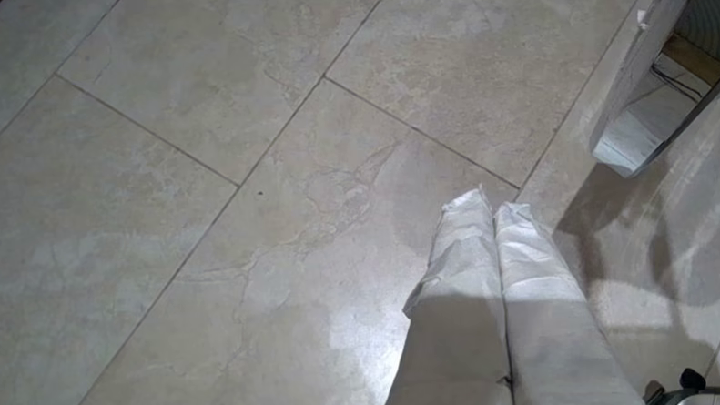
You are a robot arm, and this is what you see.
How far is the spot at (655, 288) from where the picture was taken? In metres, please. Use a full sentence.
From the lens, the spot at (655, 288) is about 0.746 metres away.
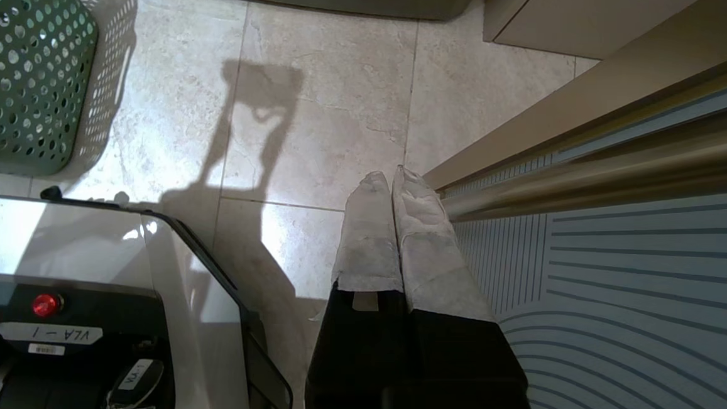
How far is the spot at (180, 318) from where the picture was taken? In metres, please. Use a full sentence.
From the lens, the spot at (180, 318) is about 0.484 metres away.
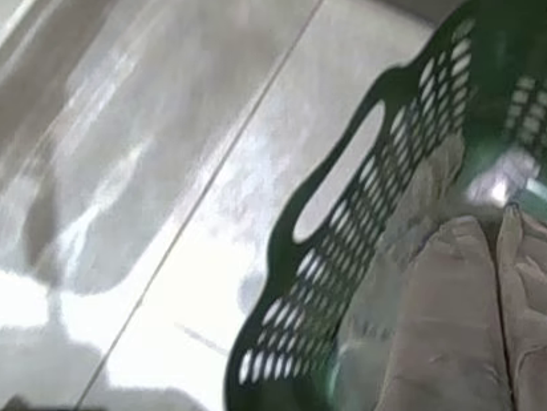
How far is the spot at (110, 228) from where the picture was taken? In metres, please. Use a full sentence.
From the lens, the spot at (110, 228) is about 0.889 metres away.
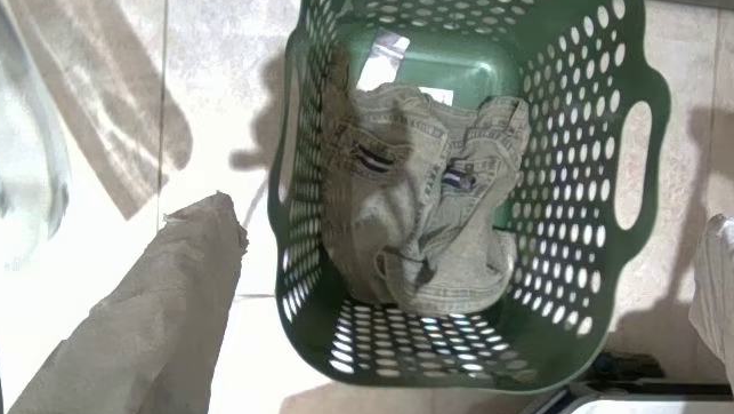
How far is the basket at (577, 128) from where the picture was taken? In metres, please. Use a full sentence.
From the lens, the basket at (577, 128) is about 0.698 metres away.
